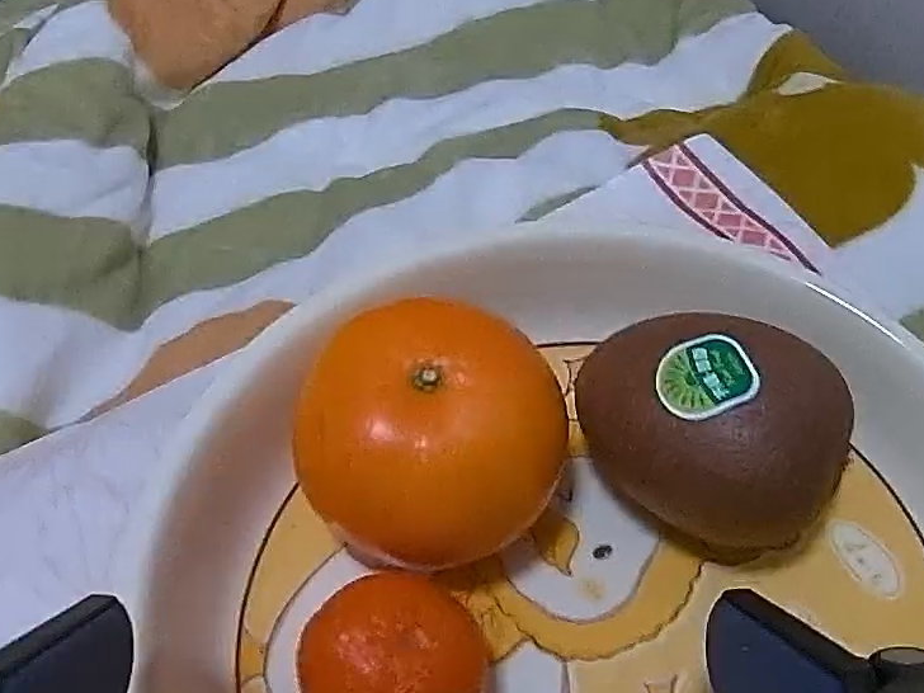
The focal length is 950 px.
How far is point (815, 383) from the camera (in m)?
0.190
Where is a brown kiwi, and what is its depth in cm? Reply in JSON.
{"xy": [716, 428], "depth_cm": 18.4}
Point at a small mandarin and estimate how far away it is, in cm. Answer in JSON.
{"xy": [396, 665], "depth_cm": 16.6}
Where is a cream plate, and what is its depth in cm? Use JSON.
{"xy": [212, 470], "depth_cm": 19.9}
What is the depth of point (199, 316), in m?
0.500
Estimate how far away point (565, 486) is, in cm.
22.1
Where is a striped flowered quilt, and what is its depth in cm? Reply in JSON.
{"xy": [34, 114], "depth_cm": 56.5}
